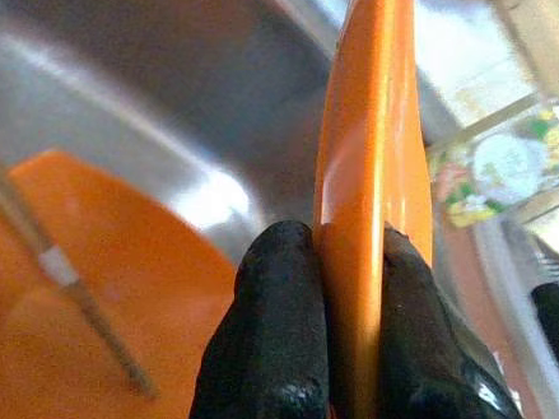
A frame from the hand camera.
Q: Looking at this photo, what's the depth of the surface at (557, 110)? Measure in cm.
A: 40.5 centimeters.
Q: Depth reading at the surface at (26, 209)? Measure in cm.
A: About 28.5 centimeters.
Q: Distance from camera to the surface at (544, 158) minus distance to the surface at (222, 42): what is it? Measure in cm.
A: 6.5 centimeters farther.
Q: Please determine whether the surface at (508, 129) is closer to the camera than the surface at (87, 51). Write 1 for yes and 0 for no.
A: 0
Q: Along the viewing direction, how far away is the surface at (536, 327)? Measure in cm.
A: Its depth is about 45.3 centimeters.
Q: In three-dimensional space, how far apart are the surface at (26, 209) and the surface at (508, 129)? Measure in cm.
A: Just about 36.0 centimeters.
